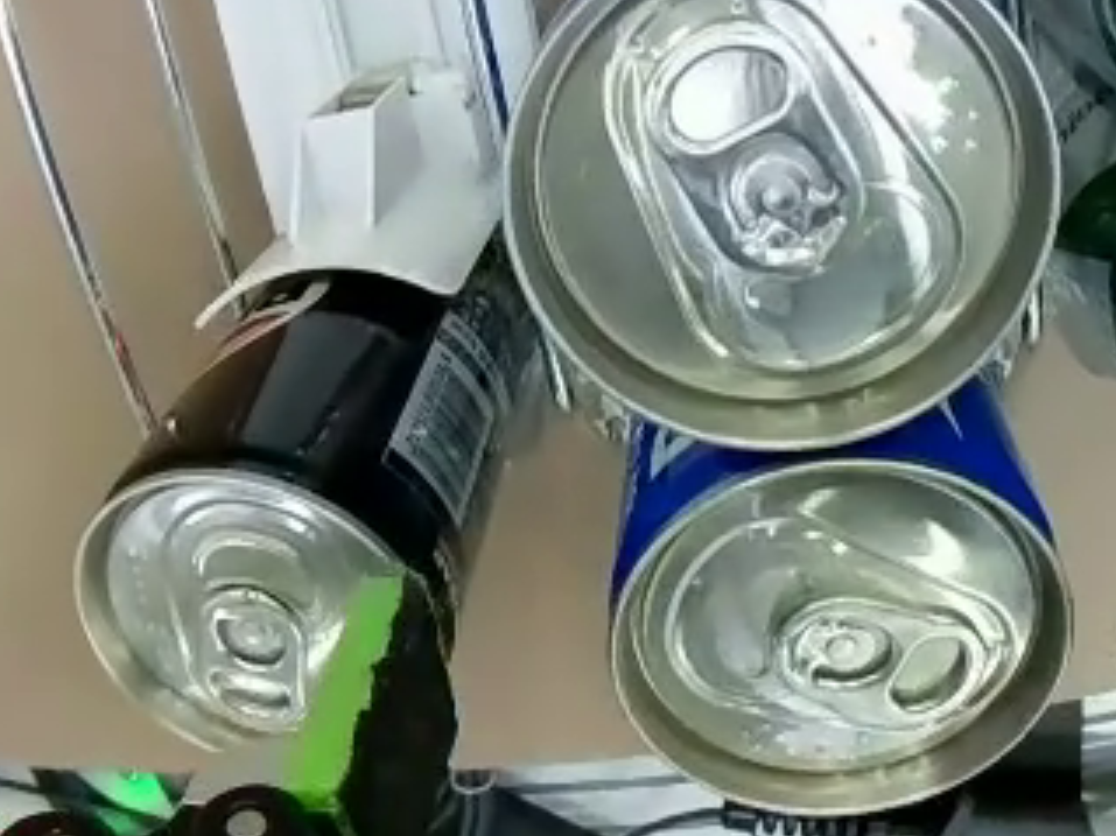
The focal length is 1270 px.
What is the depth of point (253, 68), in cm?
25.0
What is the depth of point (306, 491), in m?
0.148
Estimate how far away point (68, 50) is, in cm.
25.6
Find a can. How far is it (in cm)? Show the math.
Location: (778, 187)
Endpoints: (537, 63), (1045, 253)
Span in the image = √((1045 - 537)² + (253 - 63)²) = 542 px
True span ≈ 5.0 cm
Depth = focal length · true span / span in the image = 1270 · 5.0 / 542 = 11.7 cm
